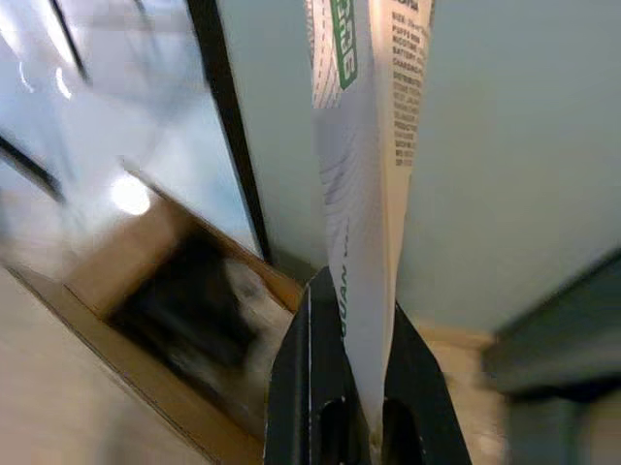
Query: closest to cam between the spot at pixel (246, 197) and the spot at pixel (374, 394)?
Result: The spot at pixel (374, 394).
Query: what is distance of the spot at pixel (53, 223) to the camera
Result: 925 mm.
Query: Compute the depth of the spot at pixel (85, 212) in camera coordinates.
Result: 939 mm.
